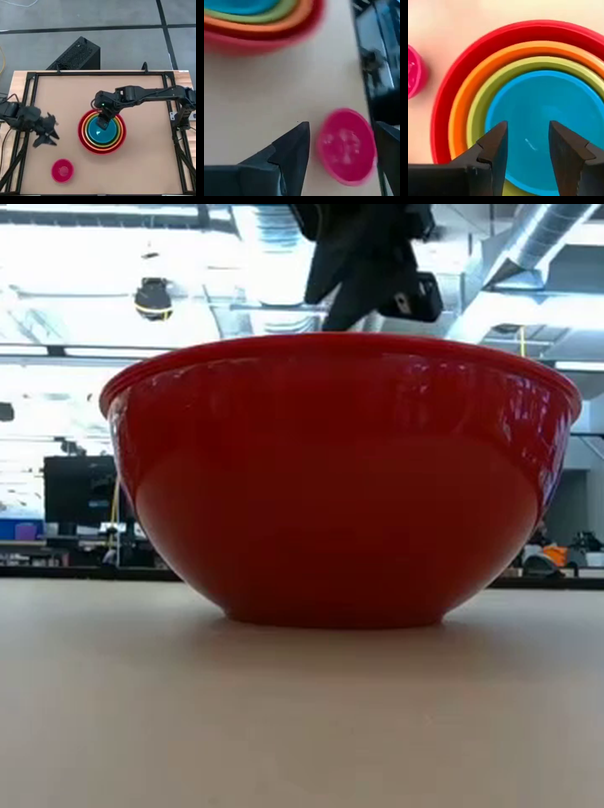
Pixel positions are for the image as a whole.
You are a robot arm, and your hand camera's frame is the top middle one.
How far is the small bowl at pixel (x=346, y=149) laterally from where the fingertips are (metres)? 0.026 m to the right
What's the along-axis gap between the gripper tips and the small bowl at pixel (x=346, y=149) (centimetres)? 16.4 cm
